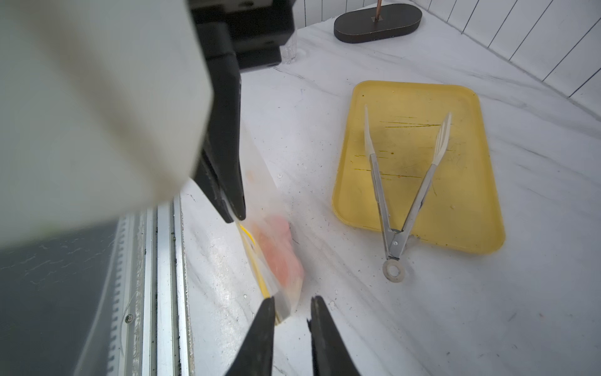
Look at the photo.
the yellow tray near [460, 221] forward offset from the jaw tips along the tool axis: 18.1 cm
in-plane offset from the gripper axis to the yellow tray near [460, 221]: right 23.2 cm, down 8.1 cm
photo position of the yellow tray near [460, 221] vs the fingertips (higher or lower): higher
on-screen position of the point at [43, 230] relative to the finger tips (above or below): above
